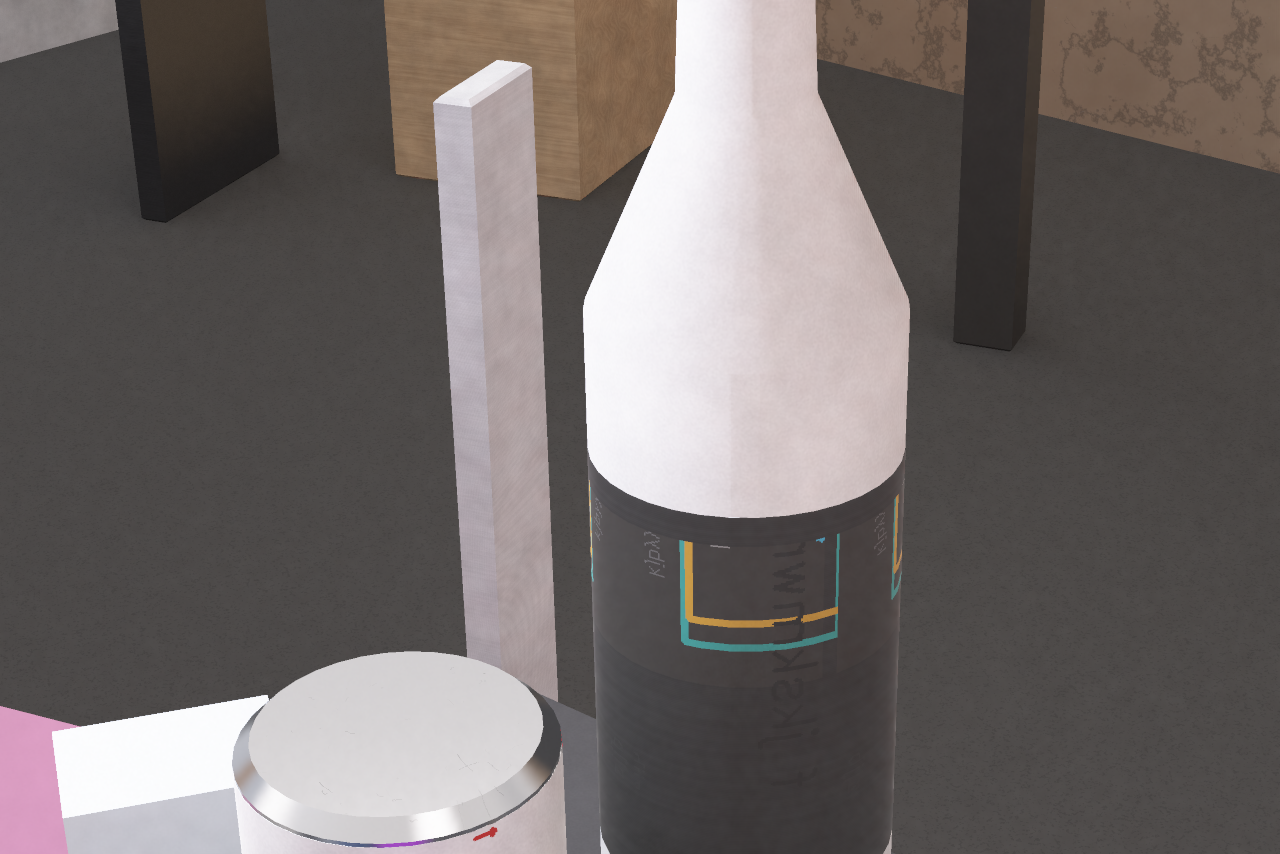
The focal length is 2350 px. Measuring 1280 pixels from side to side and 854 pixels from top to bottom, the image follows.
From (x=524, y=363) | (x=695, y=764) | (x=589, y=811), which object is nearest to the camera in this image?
(x=695, y=764)

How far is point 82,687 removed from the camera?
2335 mm

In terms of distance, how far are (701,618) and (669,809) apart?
0.057 metres

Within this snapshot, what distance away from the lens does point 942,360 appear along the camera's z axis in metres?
2.982

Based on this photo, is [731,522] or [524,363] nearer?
[731,522]

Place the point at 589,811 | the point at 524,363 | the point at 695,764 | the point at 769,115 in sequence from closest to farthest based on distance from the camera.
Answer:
the point at 769,115 < the point at 695,764 < the point at 589,811 < the point at 524,363

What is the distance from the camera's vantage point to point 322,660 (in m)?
2.371

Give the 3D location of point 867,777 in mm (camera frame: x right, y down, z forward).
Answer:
(56, 86, 576)

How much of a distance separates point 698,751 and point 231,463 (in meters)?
2.260

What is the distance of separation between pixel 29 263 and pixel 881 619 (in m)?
2.935

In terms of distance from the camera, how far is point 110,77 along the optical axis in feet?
13.413

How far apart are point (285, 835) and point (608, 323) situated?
0.133 metres

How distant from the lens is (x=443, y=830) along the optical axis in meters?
0.498

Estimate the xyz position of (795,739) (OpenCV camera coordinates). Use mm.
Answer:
(37, 74, 557)

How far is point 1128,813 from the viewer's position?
2.114 m

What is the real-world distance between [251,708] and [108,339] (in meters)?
2.542

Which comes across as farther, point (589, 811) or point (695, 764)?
point (589, 811)

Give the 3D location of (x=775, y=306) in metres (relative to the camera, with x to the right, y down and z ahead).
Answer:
(0.030, -0.026, 0.512)

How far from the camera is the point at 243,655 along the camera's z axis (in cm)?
238.3

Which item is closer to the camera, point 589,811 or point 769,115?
point 769,115

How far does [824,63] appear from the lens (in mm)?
4081

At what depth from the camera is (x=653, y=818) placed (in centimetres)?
57.6

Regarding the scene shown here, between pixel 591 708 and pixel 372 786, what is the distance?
1.787 meters
